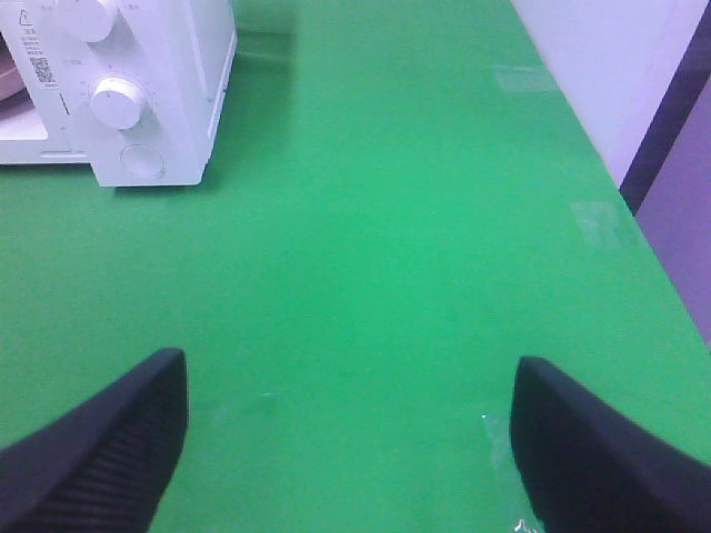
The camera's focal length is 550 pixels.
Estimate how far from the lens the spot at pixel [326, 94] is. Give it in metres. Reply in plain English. The depth of the spot at pixel [326, 94] is 0.639 m.
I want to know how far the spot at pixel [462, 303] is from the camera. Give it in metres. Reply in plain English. Measured from the camera, the spot at pixel [462, 303] is 0.442 m away.
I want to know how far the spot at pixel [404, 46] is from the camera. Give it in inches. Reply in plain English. Seen from the camera, the spot at pixel [404, 46] lies at a depth of 28.2 in.
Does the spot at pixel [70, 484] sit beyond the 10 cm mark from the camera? no
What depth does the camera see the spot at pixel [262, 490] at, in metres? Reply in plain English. The distance from the camera to the spot at pixel [262, 490] is 0.345 m.
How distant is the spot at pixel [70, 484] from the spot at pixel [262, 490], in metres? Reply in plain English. The distance separating the spot at pixel [262, 490] and the spot at pixel [70, 484] is roughly 0.299 m.
